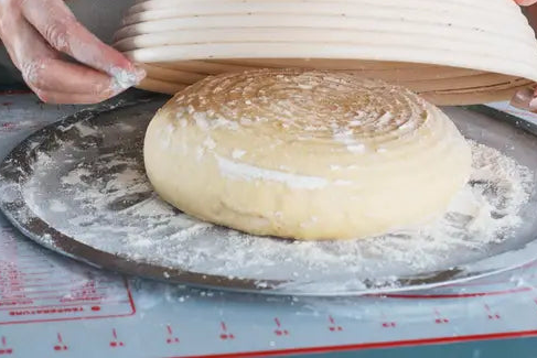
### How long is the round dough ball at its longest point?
17.1 centimetres

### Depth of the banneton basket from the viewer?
81.5 centimetres

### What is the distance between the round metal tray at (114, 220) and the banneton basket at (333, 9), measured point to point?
16.6 centimetres

